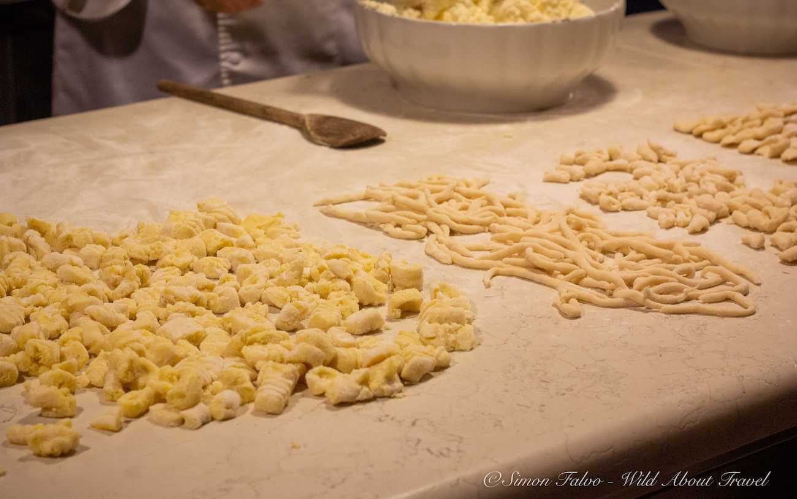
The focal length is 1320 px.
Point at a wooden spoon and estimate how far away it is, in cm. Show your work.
Location: (295, 119)
Edges: (158, 85), (384, 135)
Apparent span = sqrt((384 - 158)^2 + (135 - 85)^2) = 231 px
Physical span ≈ 28.1 cm
Distance from the camera = focal length * physical span / apparent span = 1320 * 28.1 / 231 = 160.6 cm
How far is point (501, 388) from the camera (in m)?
1.133
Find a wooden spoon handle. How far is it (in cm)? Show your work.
Location: (231, 104)
Edges: (158, 83), (303, 123)
Apparent span = sqrt((303 - 158)^2 + (123 - 83)^2) = 150 px
Physical span ≈ 19.1 cm
Distance from the camera = focal length * physical span / apparent span = 1320 * 19.1 / 150 = 168.1 cm
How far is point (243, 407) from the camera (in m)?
1.115
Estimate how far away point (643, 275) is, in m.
1.259
